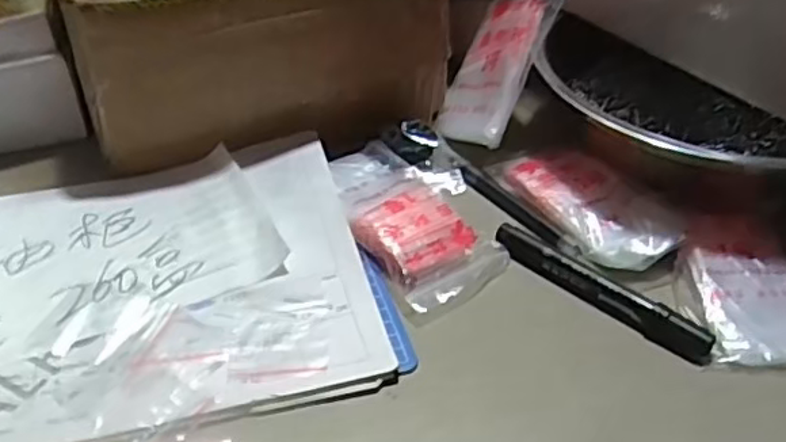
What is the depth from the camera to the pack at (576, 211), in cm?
47.5
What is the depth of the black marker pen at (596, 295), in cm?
42.4
